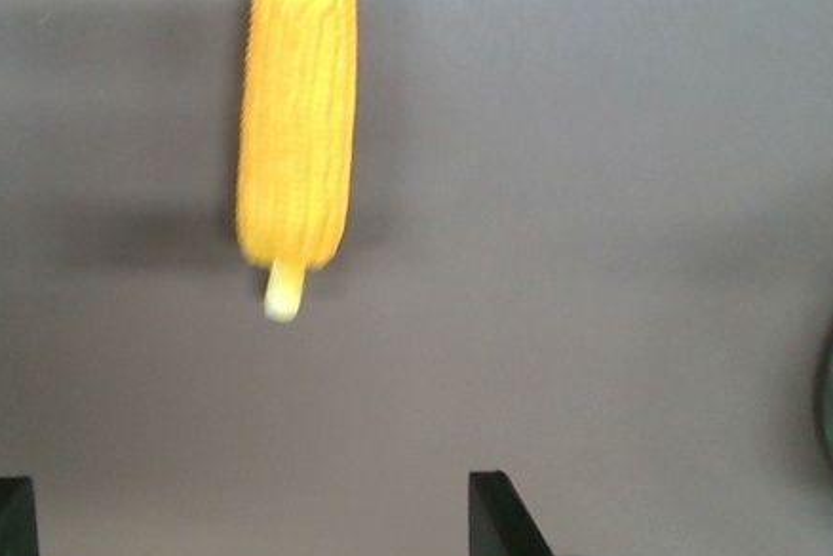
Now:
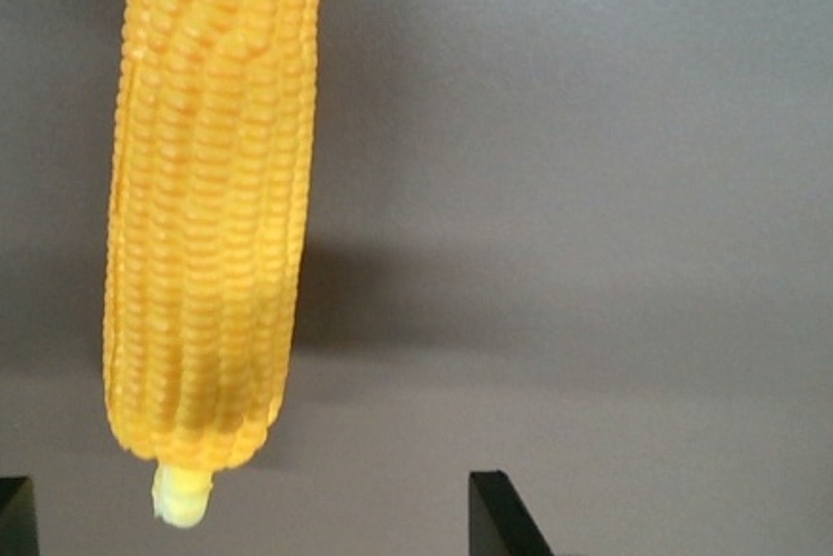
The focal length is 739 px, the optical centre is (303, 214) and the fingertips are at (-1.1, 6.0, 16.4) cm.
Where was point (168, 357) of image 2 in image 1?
[280, 190]
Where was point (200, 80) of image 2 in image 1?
[297, 30]
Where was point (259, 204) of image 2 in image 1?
[332, 97]
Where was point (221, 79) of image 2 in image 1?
[309, 28]
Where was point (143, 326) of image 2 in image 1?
[266, 173]
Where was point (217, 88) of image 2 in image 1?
[307, 33]
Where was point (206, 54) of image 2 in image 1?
[300, 15]
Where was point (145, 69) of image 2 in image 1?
[267, 27]
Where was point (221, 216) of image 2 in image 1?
[311, 104]
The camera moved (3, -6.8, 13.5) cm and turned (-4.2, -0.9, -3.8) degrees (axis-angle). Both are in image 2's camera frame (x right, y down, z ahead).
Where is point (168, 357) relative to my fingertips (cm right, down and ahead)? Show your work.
Match in image 1: (280, 190)
Lens distortion: small
With the camera's turn undone = (280, 190) rotated by (4.2, 0.9, 3.8) degrees = (295, 135)
Disparity in y = 135 - 357 = -222 px
Pixels from centre = 135 - 214 = -79 px
Depth = (focal length · move down - pixels from centre · move ahead) / disparity = (739 · (-6.8) - (-79) · 13.5) / (-222) = (-5025.2 - (-1066.5)) / (-222) = -3958.7 / (-222) = 17.8 cm
Right of the camera = (x - centre x) · depth / focal length = (168 - 303) · 17.8 / 739 = -3.3 cm
Down from the camera = (y - centre y) · depth / focal length = (357 - 214) · 17.8 / 739 = 3.4 cm
Offset = (right, down, depth) - fingertips = (-3.3, 3.4, 17.8) - (-1.1, 6.0, 16.4) = (-2.2, -2.6, 1.4) cm
Between the fingers? no
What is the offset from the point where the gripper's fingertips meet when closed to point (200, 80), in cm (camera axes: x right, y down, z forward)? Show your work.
Match in image 1: (297, 30)
Lens distortion: small
With the camera's turn undone = (297, 30) rotated by (4.2, 0.9, 3.8) degrees = (323, -28)
Disparity in x = 323 - 200 = 123 px
Pixels from centre = 323 - 303 = 20 px
Depth = (focal length · move right - pixels from centre · move ahead) / disparity = (739 · 3 - 20 · 13.5) / 123 = (2217 - 270) / 123 = 1947 / 123 = 15.8 cm
Right of the camera = (x - centre x) · depth / focal length = (200 - 303) · 15.8 / 739 = -2.2 cm
Down from the camera = (y - centre y) · depth / focal length = (80 - 214) · 15.8 / 739 = -2.9 cm
Offset = (right, down, depth) - fingertips = (-2.2, -2.9, 15.8) - (-1.1, 6.0, 16.4) = (-1.1, -8.9, -0.6) cm
Between the fingers? no
